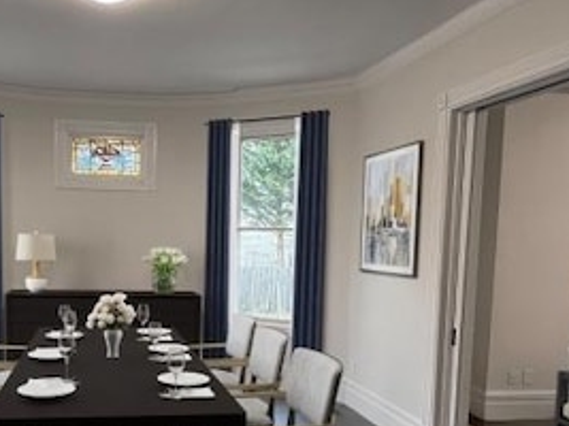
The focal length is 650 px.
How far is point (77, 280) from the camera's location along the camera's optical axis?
5686mm

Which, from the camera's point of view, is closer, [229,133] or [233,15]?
[233,15]

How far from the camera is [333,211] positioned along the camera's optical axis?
5.72 m

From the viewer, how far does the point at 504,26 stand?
12.4ft

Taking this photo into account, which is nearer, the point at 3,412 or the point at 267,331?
the point at 3,412

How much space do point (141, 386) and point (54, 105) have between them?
12.4 feet

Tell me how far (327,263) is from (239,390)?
2.62m

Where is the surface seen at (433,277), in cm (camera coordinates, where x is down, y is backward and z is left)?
(43, -430, -91)

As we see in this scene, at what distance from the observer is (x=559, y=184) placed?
5.45 m

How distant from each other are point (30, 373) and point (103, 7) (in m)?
2.09

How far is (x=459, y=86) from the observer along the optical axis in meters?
4.15

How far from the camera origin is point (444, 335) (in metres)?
4.20

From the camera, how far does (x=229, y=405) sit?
2366 millimetres

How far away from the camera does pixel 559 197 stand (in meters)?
5.45

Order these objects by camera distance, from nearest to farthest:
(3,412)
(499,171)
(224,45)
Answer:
1. (3,412)
2. (224,45)
3. (499,171)

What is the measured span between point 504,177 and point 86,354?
11.5 ft

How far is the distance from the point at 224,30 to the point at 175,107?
6.17 feet

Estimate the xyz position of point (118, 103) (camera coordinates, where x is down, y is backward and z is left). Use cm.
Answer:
(-98, -583, 152)

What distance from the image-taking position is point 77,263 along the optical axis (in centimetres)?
570

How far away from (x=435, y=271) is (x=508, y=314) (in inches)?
53.9

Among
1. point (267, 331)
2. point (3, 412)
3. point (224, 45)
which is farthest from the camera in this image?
point (224, 45)

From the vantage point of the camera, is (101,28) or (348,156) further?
(348,156)

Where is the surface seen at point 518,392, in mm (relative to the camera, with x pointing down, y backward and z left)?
(1431, -5311, -1788)
